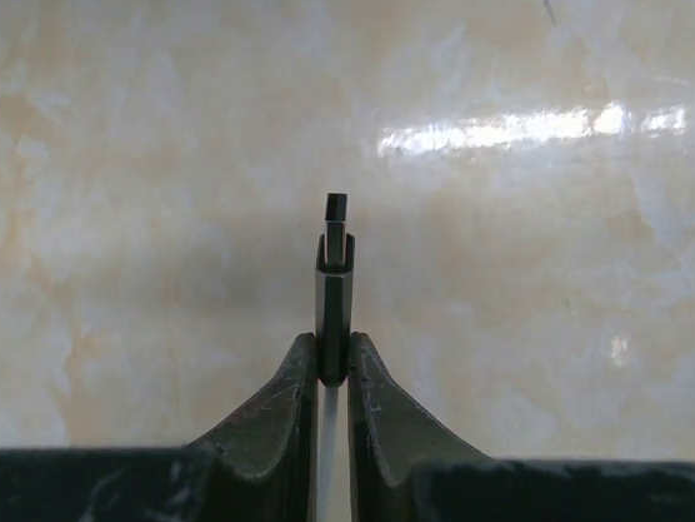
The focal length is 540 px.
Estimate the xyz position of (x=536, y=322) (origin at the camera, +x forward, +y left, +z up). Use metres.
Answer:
(0.171, -0.060, -0.020)

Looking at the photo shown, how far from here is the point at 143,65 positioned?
0.584 feet

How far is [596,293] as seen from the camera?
16.8cm

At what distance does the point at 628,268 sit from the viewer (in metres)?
0.17

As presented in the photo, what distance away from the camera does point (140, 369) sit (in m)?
0.19

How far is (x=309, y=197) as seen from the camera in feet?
0.58

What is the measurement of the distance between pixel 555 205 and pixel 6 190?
18.4 centimetres

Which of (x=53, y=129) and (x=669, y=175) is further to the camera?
(x=53, y=129)

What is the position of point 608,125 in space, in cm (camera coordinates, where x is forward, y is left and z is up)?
(16.3, -7.9, 4.1)

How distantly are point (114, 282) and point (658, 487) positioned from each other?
183mm

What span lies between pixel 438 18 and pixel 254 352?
4.80 inches

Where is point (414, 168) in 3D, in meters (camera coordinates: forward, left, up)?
(0.171, -0.021, 0.029)

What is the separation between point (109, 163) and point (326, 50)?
8.2 centimetres

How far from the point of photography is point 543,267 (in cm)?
16.9

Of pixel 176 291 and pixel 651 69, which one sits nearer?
pixel 651 69

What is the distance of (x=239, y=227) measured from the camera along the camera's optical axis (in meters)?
0.18

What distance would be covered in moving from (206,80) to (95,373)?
4.28 inches

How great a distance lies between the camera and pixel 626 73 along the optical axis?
0.529 ft

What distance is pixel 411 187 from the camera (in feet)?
0.56

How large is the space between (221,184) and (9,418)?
11.9 cm

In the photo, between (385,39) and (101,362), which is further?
(101,362)
